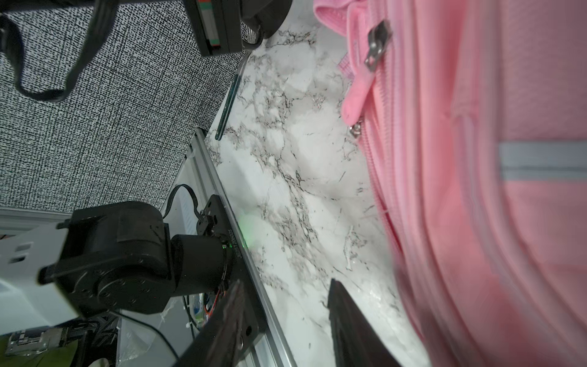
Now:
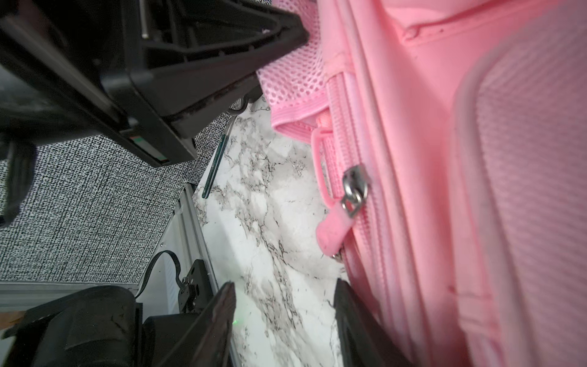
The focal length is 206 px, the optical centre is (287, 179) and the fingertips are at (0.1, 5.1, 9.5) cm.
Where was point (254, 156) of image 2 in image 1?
[270, 94]
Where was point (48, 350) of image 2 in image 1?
[101, 240]
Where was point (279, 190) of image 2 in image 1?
[297, 124]
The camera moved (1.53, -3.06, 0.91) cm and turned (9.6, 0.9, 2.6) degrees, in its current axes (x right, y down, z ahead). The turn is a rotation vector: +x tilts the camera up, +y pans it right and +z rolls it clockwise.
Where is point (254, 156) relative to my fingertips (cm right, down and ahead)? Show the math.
Same point in image 1: (270, 94)
Lens distortion: small, but non-square pixels can throw off triangulation
Depth ≈ 30.3 cm
Right of the camera ≈ -4.8 cm
Down from the camera ≈ -3.2 cm
Offset = (right, down, depth) - fingertips = (-4.8, -3.2, 30.3) - (0.1, 5.1, 9.5) = (-4.9, -8.3, 20.8) cm
Between the fingers? no
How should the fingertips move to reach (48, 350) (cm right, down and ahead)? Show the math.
Same point in image 1: (101, 240)
Lens distortion: small, but non-square pixels can throw off triangulation
Depth ≈ 14.9 cm
Right of the camera ≈ -17.3 cm
Down from the camera ≈ 11.6 cm
Offset = (right, down, depth) - fingertips = (-17.3, 11.6, 14.9) - (0.1, 5.1, 9.5) = (-17.4, 6.5, 5.4) cm
Between the fingers? no
